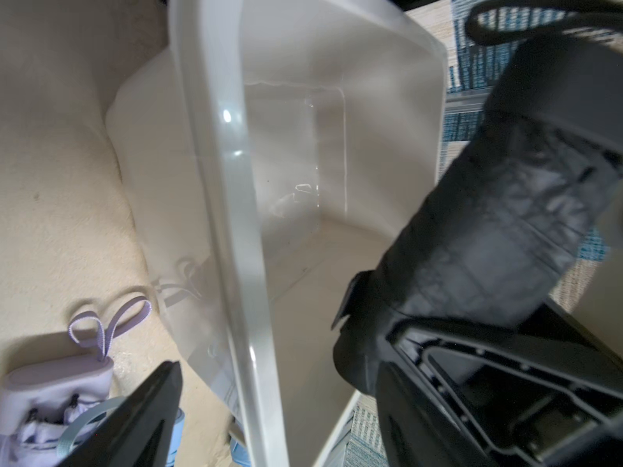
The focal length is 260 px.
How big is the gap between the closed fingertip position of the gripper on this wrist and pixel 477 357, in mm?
82

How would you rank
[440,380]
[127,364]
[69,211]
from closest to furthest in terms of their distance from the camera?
[440,380] → [69,211] → [127,364]

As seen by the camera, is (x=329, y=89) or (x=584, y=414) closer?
(x=584, y=414)

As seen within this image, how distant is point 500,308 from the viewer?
0.119 m

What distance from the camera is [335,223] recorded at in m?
0.368

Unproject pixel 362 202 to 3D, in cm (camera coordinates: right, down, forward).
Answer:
(6.2, -3.7, 34.0)

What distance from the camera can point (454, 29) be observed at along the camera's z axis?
488 mm

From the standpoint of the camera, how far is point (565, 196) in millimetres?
101

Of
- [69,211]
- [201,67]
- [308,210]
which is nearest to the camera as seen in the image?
[201,67]

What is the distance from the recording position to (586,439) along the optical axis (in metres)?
0.110

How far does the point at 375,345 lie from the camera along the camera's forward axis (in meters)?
0.129

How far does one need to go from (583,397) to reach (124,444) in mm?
154

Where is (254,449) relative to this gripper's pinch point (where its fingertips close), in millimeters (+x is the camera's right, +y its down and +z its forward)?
(-12, 31, 6)

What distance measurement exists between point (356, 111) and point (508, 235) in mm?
246

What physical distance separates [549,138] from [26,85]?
23.6 cm

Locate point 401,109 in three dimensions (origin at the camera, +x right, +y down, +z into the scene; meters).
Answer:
(0.092, -0.122, 0.283)

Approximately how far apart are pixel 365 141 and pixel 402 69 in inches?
3.05

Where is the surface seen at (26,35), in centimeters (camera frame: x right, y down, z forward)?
(-14.9, -9.8, 11.7)

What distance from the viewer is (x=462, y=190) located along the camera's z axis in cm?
11.0

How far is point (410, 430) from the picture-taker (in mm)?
79

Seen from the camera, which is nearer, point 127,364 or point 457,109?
point 127,364

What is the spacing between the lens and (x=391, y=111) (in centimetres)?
28.9

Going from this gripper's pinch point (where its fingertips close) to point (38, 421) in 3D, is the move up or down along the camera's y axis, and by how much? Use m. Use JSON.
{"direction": "down", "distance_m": 0.043}

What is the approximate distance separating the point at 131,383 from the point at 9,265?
115 millimetres

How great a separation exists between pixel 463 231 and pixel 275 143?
0.220m

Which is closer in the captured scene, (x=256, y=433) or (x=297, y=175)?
(x=256, y=433)

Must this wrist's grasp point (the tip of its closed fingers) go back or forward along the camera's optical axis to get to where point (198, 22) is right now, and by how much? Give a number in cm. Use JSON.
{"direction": "back", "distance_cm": 3.8}
